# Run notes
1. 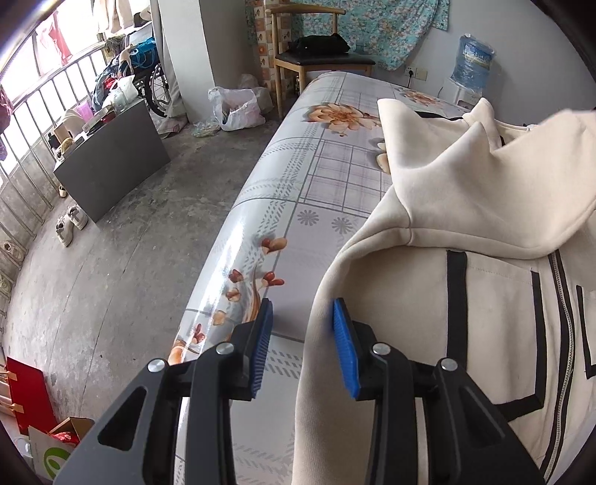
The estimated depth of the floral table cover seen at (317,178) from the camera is 17.9 centimetres.
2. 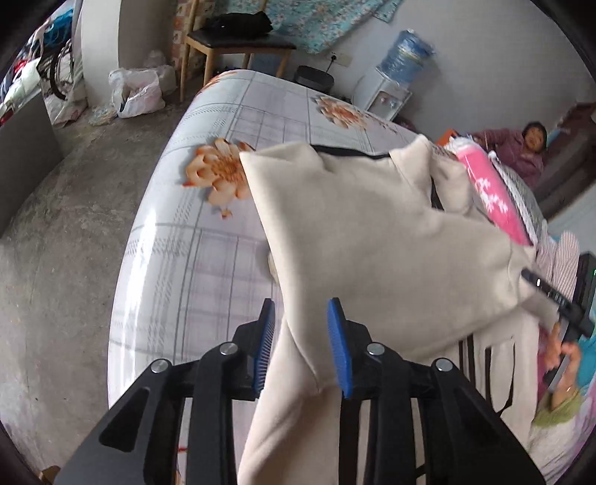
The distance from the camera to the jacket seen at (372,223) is 20.1 centimetres.
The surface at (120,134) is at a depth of 67.8 centimetres.
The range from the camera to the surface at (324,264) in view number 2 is 16.7 centimetres.
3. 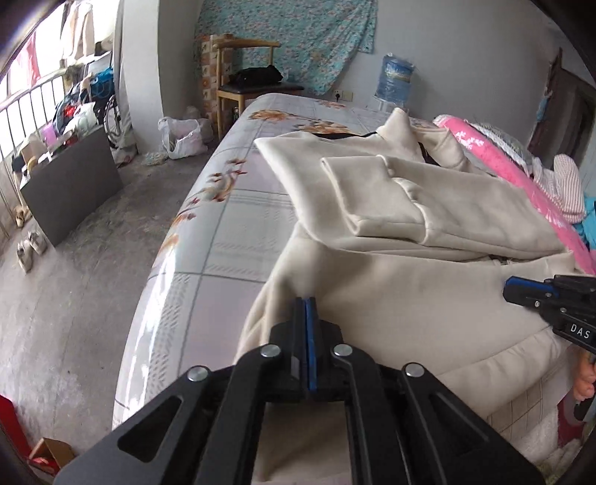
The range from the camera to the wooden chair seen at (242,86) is 92.0 centimetres.
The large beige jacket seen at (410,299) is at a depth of 12.9 centimetres.
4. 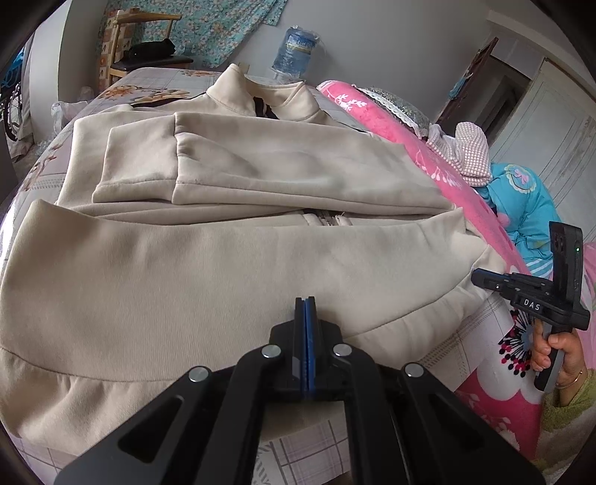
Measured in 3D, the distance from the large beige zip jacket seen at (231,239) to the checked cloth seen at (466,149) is 78.0 centimetres.
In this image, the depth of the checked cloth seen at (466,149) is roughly 53.9 centimetres.
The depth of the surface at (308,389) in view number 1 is 9.5 centimetres.
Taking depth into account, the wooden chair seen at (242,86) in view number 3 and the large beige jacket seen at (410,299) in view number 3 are 122.4 centimetres apart.
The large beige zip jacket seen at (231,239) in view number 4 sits 13.1 centimetres from the camera.
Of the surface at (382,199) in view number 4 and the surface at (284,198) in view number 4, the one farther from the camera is the surface at (382,199) in view number 4.
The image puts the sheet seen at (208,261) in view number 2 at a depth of 15.2 centimetres.
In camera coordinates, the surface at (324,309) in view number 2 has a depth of 15.3 centimetres.
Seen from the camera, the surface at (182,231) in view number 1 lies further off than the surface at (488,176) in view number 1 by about 61.7 centimetres.
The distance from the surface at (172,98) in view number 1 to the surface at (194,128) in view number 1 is 28.2 centimetres.
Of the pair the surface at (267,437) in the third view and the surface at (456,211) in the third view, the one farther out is the surface at (456,211) in the third view.
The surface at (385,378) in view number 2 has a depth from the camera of 6.2 centimetres.
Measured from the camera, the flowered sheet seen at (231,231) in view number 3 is 16.5 centimetres away.
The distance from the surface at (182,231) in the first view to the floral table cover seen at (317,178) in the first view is 71.4 centimetres.
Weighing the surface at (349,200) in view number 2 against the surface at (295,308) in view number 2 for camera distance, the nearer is the surface at (295,308) in view number 2.
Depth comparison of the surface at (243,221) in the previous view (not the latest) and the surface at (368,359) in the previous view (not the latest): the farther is the surface at (243,221) in the previous view (not the latest).
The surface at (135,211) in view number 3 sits 83.7 centimetres from the camera.
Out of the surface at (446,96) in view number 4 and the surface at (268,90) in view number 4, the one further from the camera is the surface at (446,96) in view number 4.
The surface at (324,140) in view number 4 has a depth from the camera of 25.6 centimetres.
